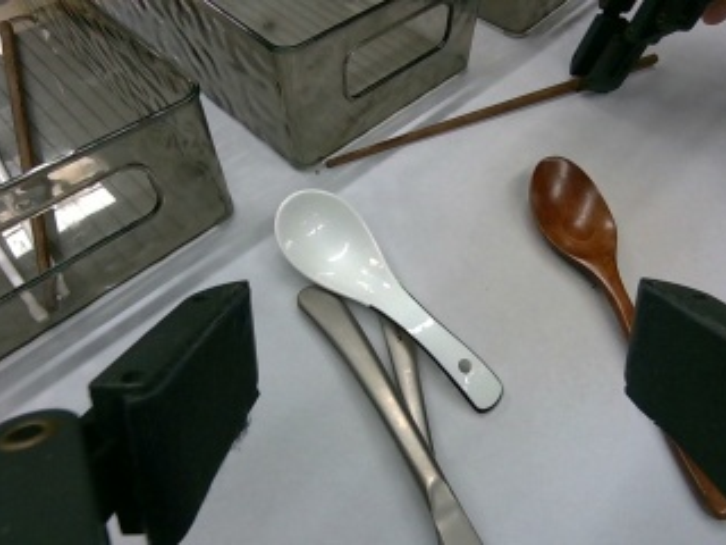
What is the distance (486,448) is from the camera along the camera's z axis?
19.9 centimetres

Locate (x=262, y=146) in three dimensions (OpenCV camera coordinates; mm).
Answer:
(-59, -74, 296)

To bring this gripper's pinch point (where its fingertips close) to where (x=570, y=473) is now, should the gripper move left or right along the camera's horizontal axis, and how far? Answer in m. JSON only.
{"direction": "right", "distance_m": 0.065}

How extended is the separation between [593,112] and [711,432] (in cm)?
28.7

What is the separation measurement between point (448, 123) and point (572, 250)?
0.381 feet

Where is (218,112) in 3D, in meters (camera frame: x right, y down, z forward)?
(-0.088, -0.099, 0.312)

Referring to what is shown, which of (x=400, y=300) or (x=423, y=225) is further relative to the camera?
(x=423, y=225)

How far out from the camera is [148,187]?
0.908 feet

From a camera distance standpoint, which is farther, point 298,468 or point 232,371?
point 298,468

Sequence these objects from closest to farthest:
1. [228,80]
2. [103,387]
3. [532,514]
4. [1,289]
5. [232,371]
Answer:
[103,387], [232,371], [532,514], [1,289], [228,80]

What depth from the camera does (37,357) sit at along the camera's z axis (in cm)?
22.6

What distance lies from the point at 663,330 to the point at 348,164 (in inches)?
8.88

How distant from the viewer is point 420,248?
25.4cm

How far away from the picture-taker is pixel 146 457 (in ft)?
0.219

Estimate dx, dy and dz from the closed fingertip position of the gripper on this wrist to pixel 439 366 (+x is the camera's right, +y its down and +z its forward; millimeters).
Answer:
(14, 33, 97)

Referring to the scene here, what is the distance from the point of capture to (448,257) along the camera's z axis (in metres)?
0.251

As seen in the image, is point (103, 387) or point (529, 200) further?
point (529, 200)

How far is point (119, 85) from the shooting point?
30.2cm

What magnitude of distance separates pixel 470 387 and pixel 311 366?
70mm

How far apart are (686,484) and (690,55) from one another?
0.314 meters

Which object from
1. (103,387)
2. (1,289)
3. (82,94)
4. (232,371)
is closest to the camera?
(103,387)

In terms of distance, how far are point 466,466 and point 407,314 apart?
0.068m

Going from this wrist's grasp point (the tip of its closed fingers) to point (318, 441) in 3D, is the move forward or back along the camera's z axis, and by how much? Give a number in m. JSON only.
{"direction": "forward", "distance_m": 0.090}

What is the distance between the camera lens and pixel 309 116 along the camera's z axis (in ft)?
0.840

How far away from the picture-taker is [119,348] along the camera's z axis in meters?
0.228

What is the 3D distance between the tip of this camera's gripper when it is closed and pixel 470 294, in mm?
131

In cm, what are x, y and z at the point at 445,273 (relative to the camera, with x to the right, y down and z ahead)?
(4.2, 0.1, 24.5)
